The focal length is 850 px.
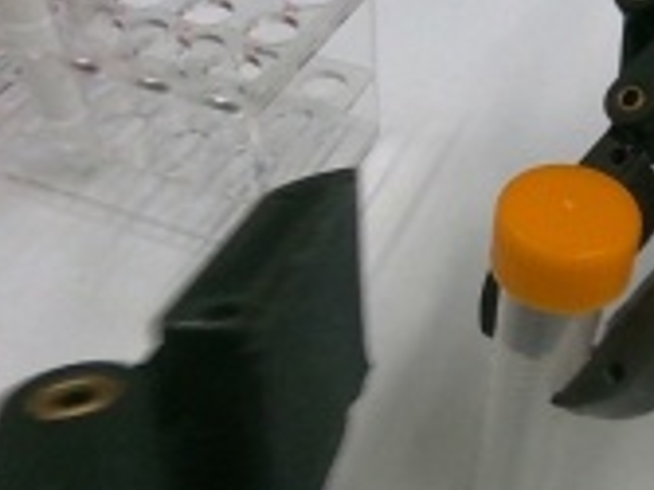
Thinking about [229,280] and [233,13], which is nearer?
[229,280]

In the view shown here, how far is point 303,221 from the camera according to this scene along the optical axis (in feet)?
0.293

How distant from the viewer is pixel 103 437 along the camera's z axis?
67mm

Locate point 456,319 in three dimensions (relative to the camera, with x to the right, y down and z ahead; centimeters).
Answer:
(4.4, 2.5, 28.2)

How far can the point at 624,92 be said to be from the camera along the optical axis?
0.491 feet

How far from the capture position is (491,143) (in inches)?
13.39

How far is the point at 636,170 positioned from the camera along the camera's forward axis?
0.153m

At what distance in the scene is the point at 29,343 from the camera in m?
0.290

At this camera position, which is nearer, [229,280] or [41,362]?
[229,280]

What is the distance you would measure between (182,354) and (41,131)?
0.262 m

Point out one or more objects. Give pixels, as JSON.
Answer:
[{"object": "tube", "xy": [550, 323]}]

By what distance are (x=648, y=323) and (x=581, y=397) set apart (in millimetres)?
16

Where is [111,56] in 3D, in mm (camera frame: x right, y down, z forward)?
(-63, -58, 277)

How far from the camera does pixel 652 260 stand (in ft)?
0.954

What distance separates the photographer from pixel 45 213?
0.328 metres

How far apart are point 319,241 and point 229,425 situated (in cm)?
2.0
